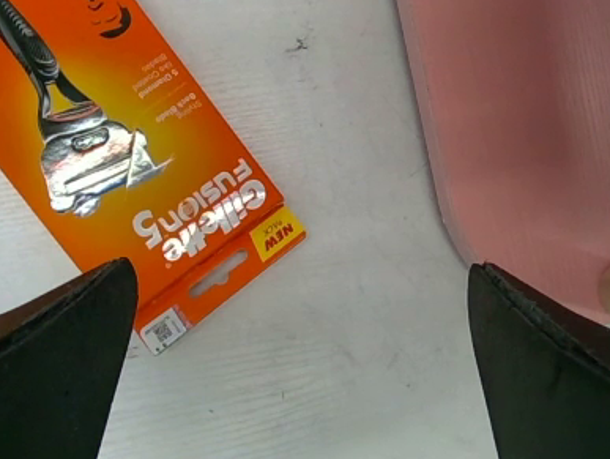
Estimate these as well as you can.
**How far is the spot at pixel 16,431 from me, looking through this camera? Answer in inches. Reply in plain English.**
In camera coordinates, the spot at pixel 16,431 has a depth of 3.7 in.

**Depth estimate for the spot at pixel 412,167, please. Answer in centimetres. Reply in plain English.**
The camera is separated from the spot at pixel 412,167 by 35.3 cm.

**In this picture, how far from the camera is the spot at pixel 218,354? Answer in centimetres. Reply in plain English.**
The camera sees the spot at pixel 218,354 at a depth of 33.4 cm.

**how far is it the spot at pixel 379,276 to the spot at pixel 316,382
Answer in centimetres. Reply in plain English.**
The segment joining the spot at pixel 379,276 and the spot at pixel 316,382 has a length of 6.8 cm.

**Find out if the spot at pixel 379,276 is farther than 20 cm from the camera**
Yes.

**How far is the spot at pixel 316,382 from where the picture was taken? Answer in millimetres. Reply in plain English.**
Looking through the camera, the spot at pixel 316,382 is about 344 mm away.

